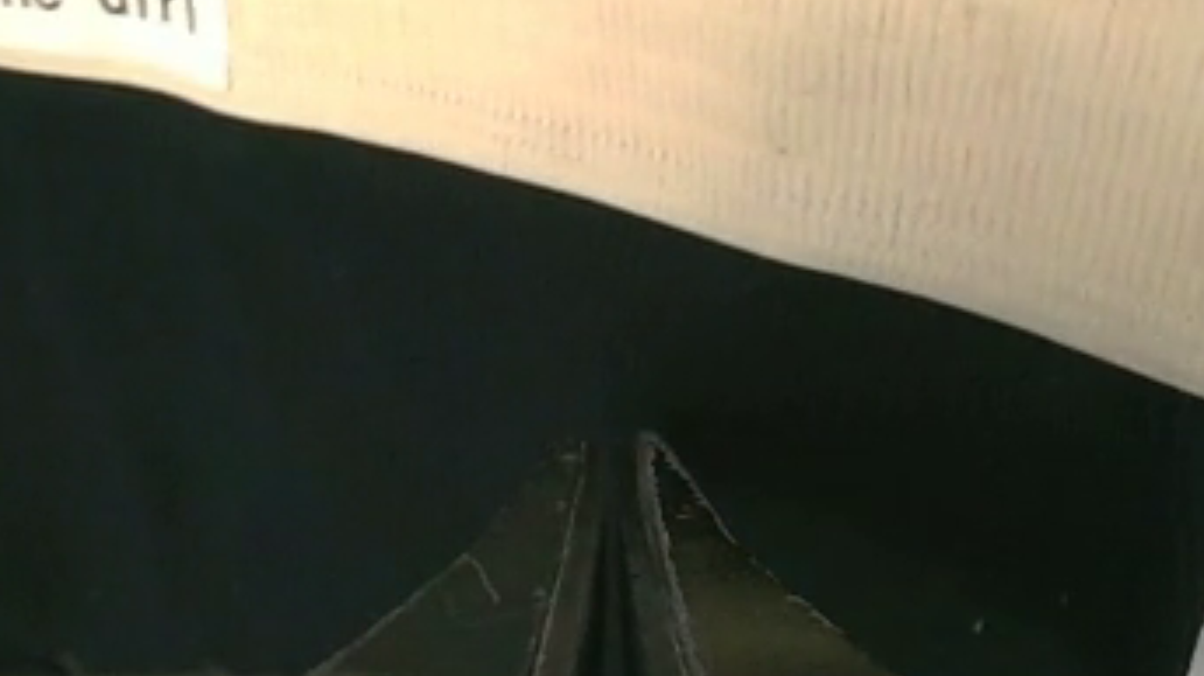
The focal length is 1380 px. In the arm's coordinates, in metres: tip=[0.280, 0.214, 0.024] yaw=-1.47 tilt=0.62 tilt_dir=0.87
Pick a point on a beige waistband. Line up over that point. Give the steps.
Beige waistband: pixel (1093, 152)
Where the gripper would land: (658, 405)
Offset right in the picture ≈ 0.044 m
Offset up in the picture ≈ 0.040 m
Picture right, in the arm's axes = (cos(yaw), sin(yaw)) = (cos(-1.47), sin(-1.47)) = (0.101, -0.995)
Picture up, in the arm's axes = (-sin(yaw), cos(yaw)) = (0.995, 0.101)
Move = offset right × picture right + offset up × picture up = 0.044 × (0.101, -0.995) + 0.040 × (0.995, 0.101) = (0.044, -0.040) m
Goal = tip + move = (0.280, 0.214) + (0.044, -0.040) = (0.324, 0.174) m
Distance to move = √(0.044² + (-0.040)²) = 0.059 m
Already lined up (within 0.02 m)? 0.059 ≥ 0.02, so no
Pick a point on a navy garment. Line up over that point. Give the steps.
Navy garment: pixel (19, 376)
Where the gripper would land: (658, 405)
Offset right in the picture ≈ -0.110 m
Offset up in the picture ≈ -0.023 m, after correcting for the viewing angle (in raw pixels, the point is above the landing spot)
Picture right, in the arm's axes = (cos(yaw), sin(yaw)) = (cos(-1.47), sin(-1.47)) = (0.101, -0.995)
Picture up, in the arm's axes = (-sin(yaw), cos(yaw)) = (0.995, 0.101)
Move = offset right × picture right + offset up × picture up = -0.110 × (0.101, -0.995) + (-0.023) × (0.995, 0.101) = (-0.034, 0.107) m
Goal = tip + move = (0.280, 0.214) + (-0.034, 0.107) = (0.246, 0.321) m
Distance to move = √((-0.034)² + 0.107²) = 0.112 m
Already lined up (within 0.02 m)? 0.112 ≥ 0.02, so no
